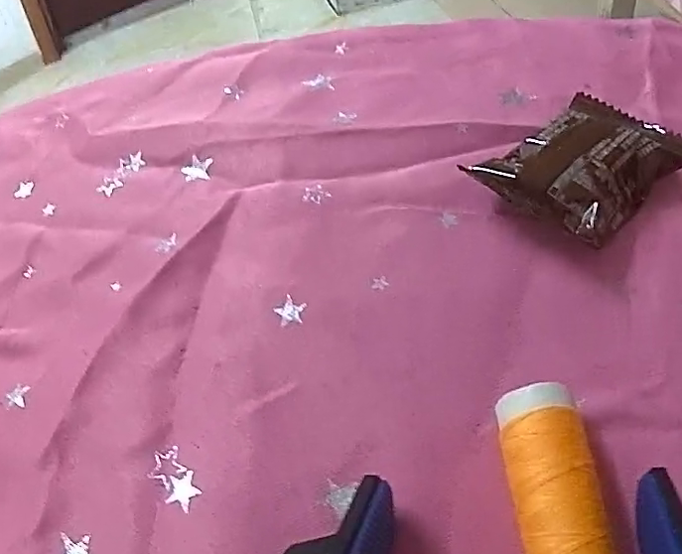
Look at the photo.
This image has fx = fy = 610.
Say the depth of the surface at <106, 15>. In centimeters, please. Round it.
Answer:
Along the camera's viewing axis, the surface at <106, 15> is 231 centimeters out.
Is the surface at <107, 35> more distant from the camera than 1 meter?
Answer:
yep
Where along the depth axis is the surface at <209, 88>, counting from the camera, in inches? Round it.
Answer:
The distance from the camera to the surface at <209, 88> is 10 inches.
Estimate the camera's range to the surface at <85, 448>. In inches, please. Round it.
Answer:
The camera sees the surface at <85, 448> at a depth of 6 inches.
